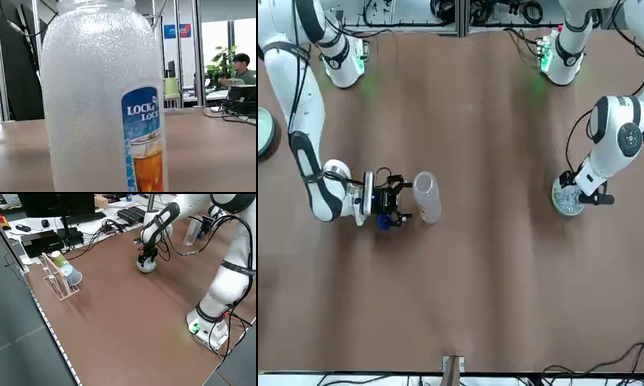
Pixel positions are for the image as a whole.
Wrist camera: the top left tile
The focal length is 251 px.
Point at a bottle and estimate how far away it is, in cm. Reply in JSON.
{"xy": [106, 113], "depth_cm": 15.3}
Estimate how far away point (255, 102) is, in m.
1.074
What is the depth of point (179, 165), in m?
0.511
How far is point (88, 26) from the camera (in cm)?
15.2
